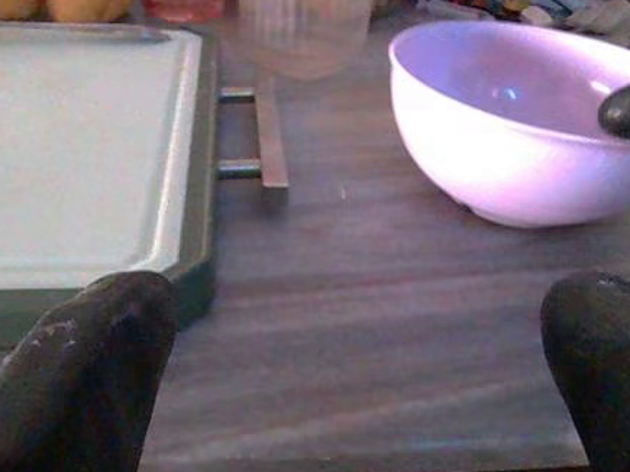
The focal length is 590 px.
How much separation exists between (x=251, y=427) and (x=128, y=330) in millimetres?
100

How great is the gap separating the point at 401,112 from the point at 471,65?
8.1 cm

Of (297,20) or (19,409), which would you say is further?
(297,20)

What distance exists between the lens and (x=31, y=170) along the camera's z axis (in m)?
0.239

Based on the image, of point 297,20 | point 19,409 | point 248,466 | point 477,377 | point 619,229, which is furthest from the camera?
point 297,20

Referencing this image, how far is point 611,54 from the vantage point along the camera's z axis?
0.950ft

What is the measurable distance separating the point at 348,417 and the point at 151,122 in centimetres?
17.5

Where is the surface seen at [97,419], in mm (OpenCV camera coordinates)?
(-26, 22, 69)

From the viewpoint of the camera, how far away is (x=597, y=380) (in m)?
0.079

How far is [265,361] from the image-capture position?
191 mm

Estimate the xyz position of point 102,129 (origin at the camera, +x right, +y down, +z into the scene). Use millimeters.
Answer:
(-96, -48, 273)

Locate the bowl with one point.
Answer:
(507,115)

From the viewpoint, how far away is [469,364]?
0.641ft

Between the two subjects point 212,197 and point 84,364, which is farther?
point 212,197

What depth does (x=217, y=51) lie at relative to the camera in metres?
0.369

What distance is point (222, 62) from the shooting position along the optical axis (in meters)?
0.404

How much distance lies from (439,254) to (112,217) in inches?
5.09

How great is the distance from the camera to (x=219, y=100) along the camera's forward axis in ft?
1.038

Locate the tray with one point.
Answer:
(2,158)
